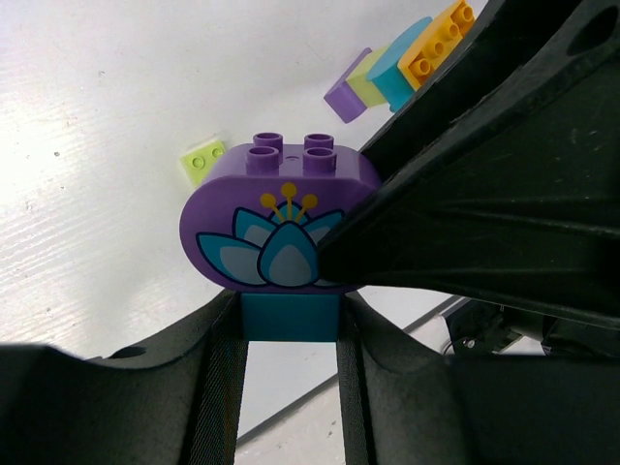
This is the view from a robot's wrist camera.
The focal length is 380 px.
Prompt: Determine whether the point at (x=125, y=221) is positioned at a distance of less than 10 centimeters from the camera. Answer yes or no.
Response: no

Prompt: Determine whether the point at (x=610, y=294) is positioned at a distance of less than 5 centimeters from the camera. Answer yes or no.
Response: no

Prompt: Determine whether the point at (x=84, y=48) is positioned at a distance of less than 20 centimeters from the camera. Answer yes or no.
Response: no

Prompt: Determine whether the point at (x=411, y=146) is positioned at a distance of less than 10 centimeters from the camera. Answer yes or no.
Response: no

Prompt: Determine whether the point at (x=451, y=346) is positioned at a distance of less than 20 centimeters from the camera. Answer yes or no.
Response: no

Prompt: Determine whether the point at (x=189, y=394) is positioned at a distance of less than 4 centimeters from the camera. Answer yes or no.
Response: no

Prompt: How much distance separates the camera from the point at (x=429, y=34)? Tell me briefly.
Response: 23.8 centimeters or so.

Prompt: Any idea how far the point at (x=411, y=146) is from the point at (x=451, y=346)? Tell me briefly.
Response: Looks like 36.2 centimeters.

